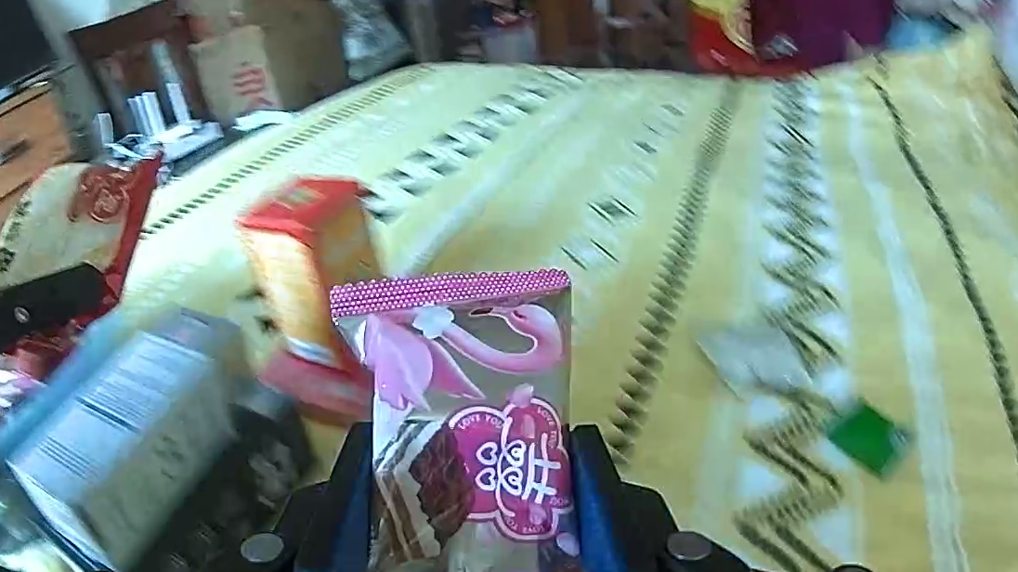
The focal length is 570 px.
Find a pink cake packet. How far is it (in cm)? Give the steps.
Location: (470, 353)
Edge pixels: (374, 456), (566, 443)
Size in the image = √((566 − 374)² + (456 − 443)²) = 192 px
True size ≈ 3.9 cm
Distance from the camera = focal length × true size / size in the image = 570 × 3.9 / 192 = 11.6 cm
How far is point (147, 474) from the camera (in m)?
0.27
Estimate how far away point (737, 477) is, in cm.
33.5
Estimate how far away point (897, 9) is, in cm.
105.9
